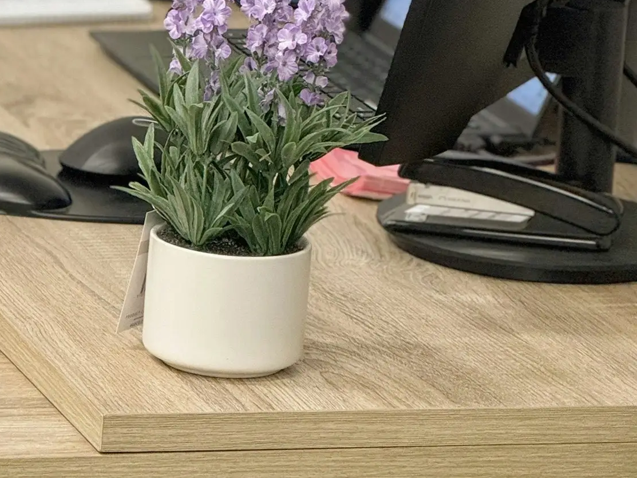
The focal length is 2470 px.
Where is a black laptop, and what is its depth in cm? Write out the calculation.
Position in the image: (366, 61)
Endpoints: (95, 32), (546, 94)
Size in the image = √((546 - 95)² + (94 - 32)²) = 455 px
True size ≈ 32.1 cm
Depth = focal length × true size / size in the image = 2470 × 32.1 / 455 = 174.3 cm
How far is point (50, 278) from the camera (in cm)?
137.9
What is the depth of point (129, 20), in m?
1.879
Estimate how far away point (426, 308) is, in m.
1.374
